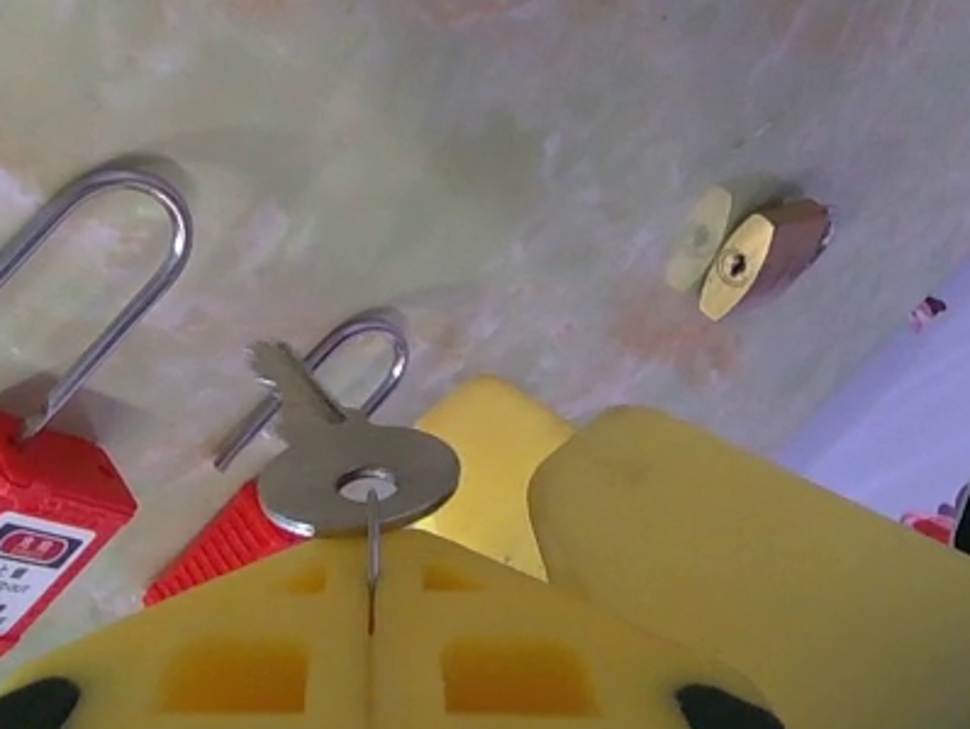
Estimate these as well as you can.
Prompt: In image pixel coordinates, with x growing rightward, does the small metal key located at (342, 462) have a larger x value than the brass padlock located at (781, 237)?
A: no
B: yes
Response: A

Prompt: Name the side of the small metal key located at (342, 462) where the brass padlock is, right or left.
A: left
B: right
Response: B

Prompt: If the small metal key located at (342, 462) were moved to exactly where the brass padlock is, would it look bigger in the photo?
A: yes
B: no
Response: B

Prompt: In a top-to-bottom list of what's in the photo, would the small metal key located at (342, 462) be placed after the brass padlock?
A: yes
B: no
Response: A

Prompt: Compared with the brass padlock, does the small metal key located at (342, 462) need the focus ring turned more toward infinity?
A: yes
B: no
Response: B

